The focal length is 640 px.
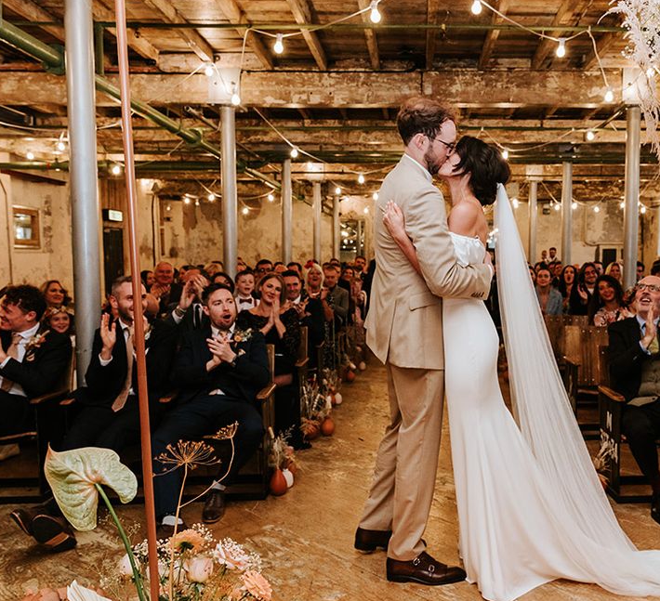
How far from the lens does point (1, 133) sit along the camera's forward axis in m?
9.12

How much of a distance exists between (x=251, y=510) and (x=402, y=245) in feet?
5.80

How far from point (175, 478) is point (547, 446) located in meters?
1.80

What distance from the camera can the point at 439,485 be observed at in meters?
3.77

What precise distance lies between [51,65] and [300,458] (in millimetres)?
3291

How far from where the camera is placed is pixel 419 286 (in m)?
2.59

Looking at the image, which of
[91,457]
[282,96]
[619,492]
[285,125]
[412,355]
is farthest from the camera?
[285,125]

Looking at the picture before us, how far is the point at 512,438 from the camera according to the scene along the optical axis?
2.65 m

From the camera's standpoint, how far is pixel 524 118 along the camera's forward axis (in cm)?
1015

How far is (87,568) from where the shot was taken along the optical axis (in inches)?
112

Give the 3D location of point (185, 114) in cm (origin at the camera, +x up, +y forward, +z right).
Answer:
(257, 891, -200)

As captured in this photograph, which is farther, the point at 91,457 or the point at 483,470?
the point at 483,470

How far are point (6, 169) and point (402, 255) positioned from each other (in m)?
9.58

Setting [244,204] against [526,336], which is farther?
[244,204]

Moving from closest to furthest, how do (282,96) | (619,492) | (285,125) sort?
(619,492), (282,96), (285,125)

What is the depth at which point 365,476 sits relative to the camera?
3964mm

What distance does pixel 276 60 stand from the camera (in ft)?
23.6

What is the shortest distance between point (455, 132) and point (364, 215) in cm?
1824

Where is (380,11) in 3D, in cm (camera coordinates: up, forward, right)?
(261, 583, 46)

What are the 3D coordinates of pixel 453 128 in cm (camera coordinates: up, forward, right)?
(70, 263, 50)

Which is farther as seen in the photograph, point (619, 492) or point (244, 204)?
point (244, 204)

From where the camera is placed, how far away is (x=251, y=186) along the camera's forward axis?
672 inches

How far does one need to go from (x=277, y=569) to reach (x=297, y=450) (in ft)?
5.57
